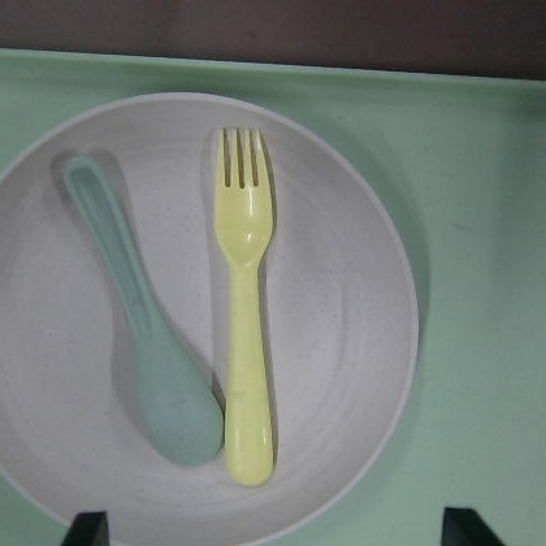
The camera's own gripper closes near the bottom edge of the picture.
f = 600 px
Query: Estimate the straight-line distance from the gripper tips to the fork. In cm, please.
Result: 11.8
